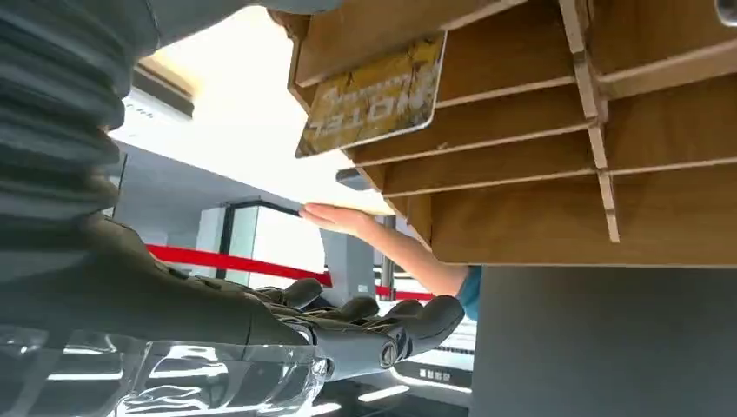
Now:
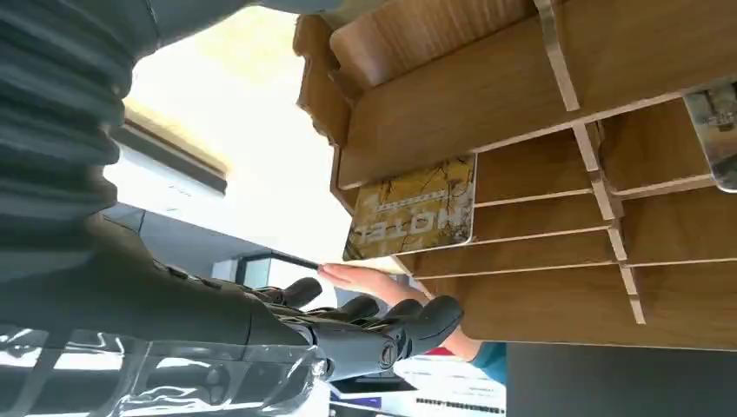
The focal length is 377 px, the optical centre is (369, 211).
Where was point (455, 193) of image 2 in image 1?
[419, 75]
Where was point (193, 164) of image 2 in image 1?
[153, 81]
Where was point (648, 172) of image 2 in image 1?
[639, 52]
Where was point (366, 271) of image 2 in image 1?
[350, 212]
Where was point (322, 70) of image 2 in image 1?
out of view
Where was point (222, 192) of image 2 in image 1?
[188, 115]
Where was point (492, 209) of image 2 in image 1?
[463, 109]
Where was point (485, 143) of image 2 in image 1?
[456, 17]
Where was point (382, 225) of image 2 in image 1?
[339, 117]
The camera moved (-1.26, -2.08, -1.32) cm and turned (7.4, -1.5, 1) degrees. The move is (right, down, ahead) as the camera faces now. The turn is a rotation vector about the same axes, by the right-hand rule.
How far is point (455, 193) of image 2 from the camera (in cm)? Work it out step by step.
Same point in image 1: (419, 75)
Lens distortion: small
Corrected for the turn = (419, 75) rotated by (-7.4, 1.5, -1) degrees = (425, 127)
Disparity in y = 127 - 193 = -66 px
Pixels from centre = 127 - 211 = -84 px
Depth = (focal length · move down - pixels from centre · move ahead) / disparity = (377 · (-2.08) - (-84) · (-1.32)) / (-66) = (-784.16 - 110.88) / (-66) = -895.04 / (-66) = 13.6 cm
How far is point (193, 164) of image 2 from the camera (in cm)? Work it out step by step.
Same point in image 1: (153, 81)
Lens distortion: small
Corrected for the turn = (153, 81) rotated by (-7.4, 1.5, -1) degrees = (171, 138)
Disparity in y = 138 - 164 = -26 px
Pixels from centre = 138 - 211 = -73 px
Depth = (focal length · move down - pixels from centre · move ahead) / disparity = (377 · (-2.08) - (-73) · (-1.32)) / (-26) = (-784.16 - 96.36) / (-26) = -880.52 / (-26) = 33.9 cm
